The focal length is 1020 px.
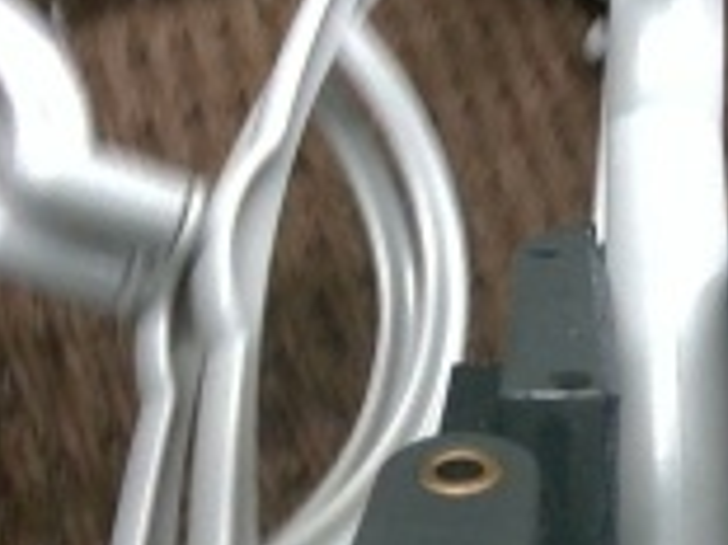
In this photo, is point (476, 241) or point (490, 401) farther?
point (476, 241)

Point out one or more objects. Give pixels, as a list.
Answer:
- hanger (673, 260)

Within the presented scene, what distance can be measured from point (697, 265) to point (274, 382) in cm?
14.6

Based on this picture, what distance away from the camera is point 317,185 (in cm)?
26.0

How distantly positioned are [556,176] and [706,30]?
13.5 cm

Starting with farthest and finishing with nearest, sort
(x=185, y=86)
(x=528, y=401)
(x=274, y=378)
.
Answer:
(x=185, y=86) > (x=274, y=378) > (x=528, y=401)

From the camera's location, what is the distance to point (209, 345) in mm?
175

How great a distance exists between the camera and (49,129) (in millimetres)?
163

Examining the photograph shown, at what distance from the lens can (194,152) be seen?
10.48 inches

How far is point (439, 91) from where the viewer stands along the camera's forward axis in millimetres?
273

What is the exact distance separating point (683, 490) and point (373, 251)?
16.4 cm

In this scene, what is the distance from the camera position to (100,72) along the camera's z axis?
281 millimetres

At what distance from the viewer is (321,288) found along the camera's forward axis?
0.246m

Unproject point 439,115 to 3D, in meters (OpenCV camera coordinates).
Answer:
(0.020, -0.041, 0.268)

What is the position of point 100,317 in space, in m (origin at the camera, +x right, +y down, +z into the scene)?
(-0.057, 0.010, 0.245)

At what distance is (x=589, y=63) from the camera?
275mm

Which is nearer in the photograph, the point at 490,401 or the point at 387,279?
the point at 490,401

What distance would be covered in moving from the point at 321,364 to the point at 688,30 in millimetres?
134
